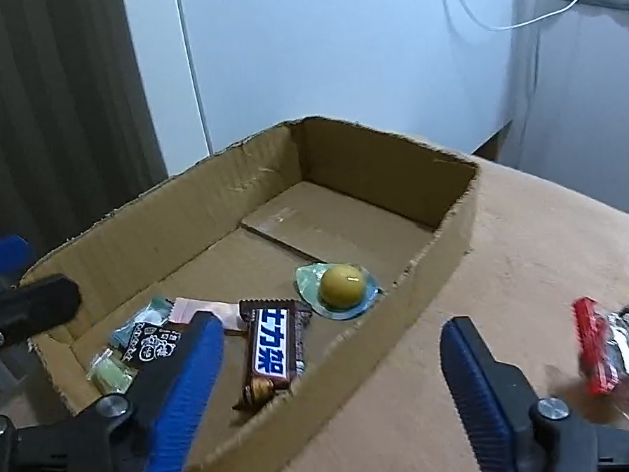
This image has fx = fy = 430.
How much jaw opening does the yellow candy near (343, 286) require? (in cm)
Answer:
2.8 centimetres
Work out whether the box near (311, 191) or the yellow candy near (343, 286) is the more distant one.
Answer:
the box
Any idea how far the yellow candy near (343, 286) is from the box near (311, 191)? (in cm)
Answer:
12.9 centimetres
